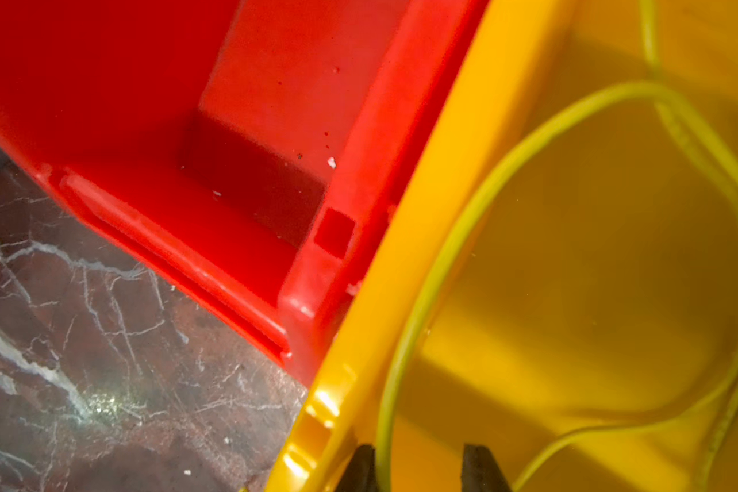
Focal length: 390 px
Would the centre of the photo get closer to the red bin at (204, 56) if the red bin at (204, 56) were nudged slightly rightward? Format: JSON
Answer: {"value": "yes"}
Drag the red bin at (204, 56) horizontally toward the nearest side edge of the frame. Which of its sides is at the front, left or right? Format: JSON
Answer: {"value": "left"}
